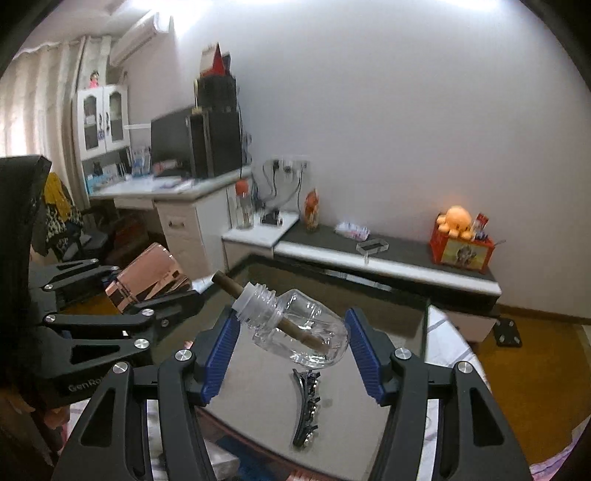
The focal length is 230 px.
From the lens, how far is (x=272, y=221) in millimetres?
1235

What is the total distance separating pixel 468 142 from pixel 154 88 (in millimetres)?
2227

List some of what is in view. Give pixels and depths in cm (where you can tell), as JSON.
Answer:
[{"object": "brown wick stick", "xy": [227, 283]}, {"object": "clear glass bottle", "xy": [299, 329]}, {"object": "black hair clip", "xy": [307, 403], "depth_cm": 18.9}]

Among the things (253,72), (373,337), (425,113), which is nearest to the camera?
(373,337)

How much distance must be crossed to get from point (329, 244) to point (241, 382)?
953 mm

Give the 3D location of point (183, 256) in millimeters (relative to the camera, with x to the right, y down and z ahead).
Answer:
(-581, 16, 1140)

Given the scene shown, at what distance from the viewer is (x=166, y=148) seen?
1.293 m

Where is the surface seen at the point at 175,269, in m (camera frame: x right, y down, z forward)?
(-0.081, 0.011, 0.145)

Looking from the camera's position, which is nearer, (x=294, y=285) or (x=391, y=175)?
(x=294, y=285)

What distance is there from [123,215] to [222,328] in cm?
240.9

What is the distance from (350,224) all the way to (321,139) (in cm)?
49.8

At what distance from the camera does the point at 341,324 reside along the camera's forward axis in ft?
0.339

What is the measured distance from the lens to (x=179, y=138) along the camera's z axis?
48.00 inches

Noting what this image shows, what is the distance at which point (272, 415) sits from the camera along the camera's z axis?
0.188m

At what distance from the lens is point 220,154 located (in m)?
1.072

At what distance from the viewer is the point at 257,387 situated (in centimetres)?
21.6

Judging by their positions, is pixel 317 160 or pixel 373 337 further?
pixel 317 160

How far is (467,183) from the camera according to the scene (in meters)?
0.879
